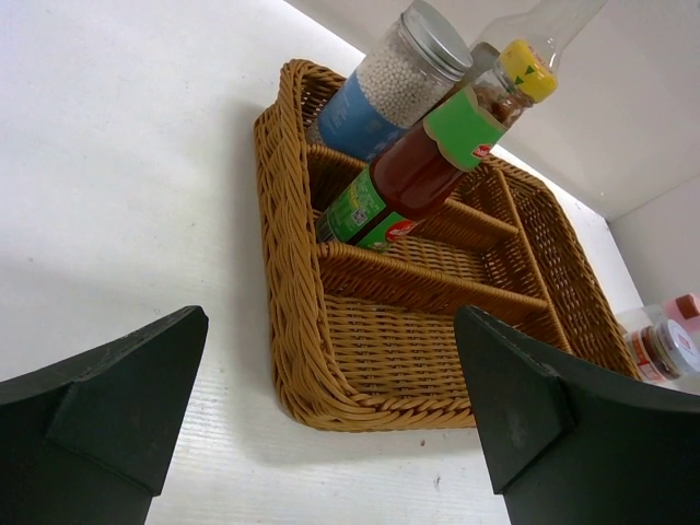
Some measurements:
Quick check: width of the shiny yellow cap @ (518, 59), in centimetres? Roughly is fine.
about 2 centimetres
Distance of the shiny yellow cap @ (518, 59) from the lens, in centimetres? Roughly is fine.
about 21 centimetres
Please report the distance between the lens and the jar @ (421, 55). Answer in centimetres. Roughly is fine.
about 27 centimetres
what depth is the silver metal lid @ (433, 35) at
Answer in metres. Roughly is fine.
about 0.26 metres
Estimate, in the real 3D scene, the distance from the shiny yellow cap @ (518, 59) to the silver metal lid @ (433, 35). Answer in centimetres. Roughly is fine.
about 8 centimetres
